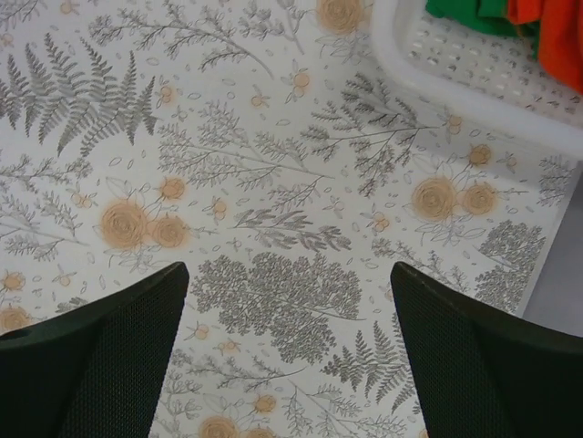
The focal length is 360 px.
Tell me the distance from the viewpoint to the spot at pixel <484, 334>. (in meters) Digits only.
0.077
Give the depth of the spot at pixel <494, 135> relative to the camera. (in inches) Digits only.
12.3
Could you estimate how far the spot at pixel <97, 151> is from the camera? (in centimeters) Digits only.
31.3
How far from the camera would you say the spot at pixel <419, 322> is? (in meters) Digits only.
0.117
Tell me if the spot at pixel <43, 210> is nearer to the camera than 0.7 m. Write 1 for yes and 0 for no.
1
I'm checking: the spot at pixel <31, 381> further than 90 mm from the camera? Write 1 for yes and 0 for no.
0
